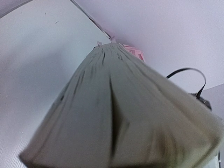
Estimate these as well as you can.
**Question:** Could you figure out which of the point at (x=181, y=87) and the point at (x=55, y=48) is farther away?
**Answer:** The point at (x=181, y=87)

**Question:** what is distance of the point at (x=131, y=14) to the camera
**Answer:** 21.1 inches

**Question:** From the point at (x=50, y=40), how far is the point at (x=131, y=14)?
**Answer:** 16.2 inches

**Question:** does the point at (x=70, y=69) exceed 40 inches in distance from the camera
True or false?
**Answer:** False

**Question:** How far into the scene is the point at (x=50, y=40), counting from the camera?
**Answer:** 14.4 inches

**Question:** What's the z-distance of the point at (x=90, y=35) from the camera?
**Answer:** 20.7 inches

